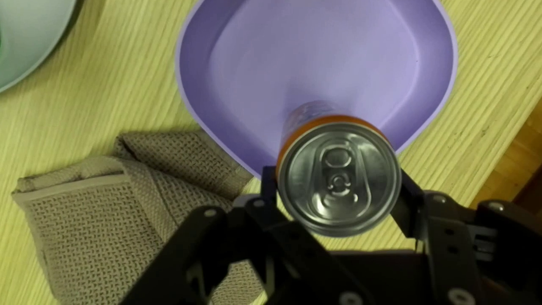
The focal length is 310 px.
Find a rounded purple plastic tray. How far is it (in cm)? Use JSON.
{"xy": [272, 55], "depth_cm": 25.3}
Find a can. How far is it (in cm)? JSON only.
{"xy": [337, 163], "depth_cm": 14.4}
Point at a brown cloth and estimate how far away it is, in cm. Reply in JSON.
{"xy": [106, 206], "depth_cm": 25.4}
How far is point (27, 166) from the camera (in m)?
0.27
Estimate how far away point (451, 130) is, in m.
0.27
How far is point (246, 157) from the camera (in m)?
0.25
